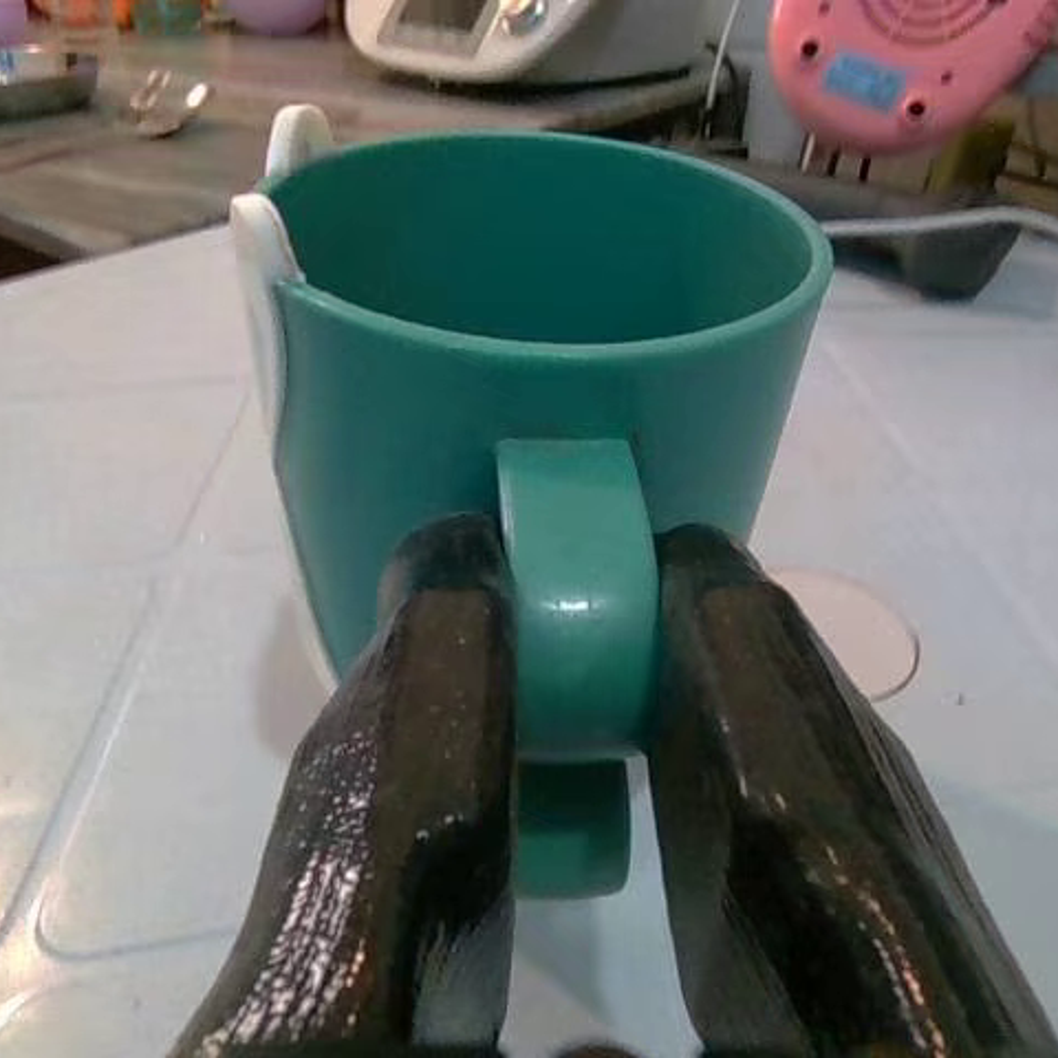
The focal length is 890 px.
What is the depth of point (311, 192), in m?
0.142
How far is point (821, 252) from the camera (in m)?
0.119
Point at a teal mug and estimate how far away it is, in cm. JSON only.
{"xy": [534, 386], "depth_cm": 9.1}
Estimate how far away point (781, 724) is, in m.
0.064
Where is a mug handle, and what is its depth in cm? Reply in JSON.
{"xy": [578, 545], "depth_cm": 8.4}
